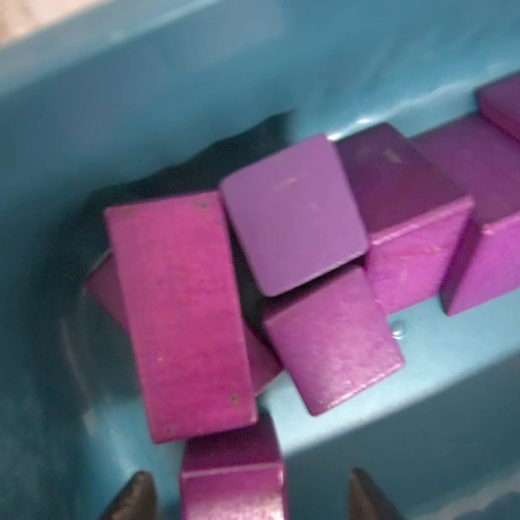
The gap between the jaw tips and the purple brick located at (291, 208) is about 7 cm.
